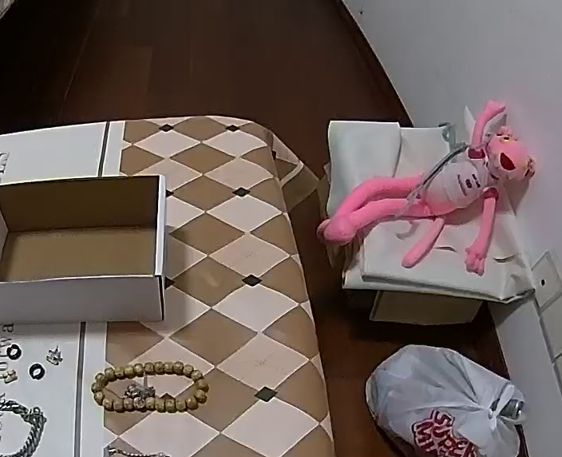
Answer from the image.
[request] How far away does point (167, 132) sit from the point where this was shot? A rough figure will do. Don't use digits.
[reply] Twenty-four inches
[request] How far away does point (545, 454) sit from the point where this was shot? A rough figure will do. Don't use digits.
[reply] Twenty-eight inches
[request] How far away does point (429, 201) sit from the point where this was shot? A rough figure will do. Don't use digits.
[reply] Thirty-six inches
